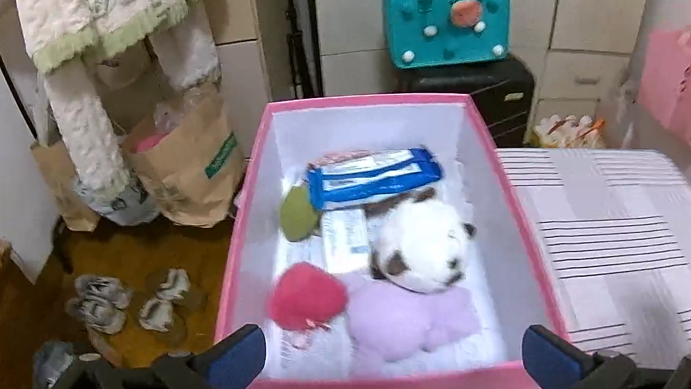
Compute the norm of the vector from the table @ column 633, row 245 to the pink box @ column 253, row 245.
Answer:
0.395 metres
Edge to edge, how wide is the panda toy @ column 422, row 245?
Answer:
0.075 metres
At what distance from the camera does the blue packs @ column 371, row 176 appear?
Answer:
0.394 metres
